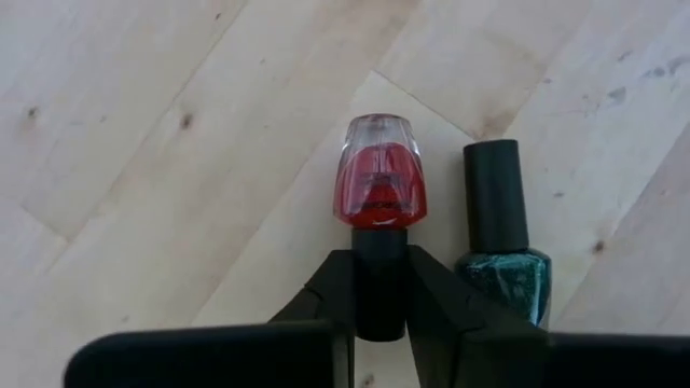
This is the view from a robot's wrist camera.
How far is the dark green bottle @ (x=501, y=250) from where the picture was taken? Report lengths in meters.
0.088 meters

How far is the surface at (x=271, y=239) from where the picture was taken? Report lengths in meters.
0.101 meters

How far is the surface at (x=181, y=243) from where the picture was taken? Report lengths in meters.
0.101 meters

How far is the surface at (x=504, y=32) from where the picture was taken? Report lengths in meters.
0.100 meters

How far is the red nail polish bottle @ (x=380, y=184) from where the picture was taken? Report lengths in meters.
0.086 meters

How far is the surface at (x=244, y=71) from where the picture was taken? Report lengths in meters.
0.100 meters

